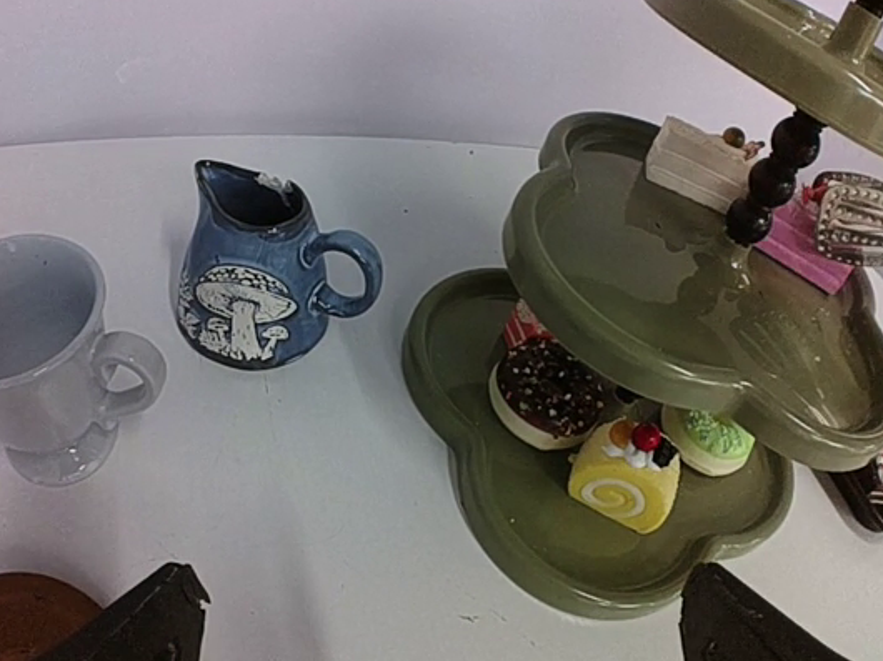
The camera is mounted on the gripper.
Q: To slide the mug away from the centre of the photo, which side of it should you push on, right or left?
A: right
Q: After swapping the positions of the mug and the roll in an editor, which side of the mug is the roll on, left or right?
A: left
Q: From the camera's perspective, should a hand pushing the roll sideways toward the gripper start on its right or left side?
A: right
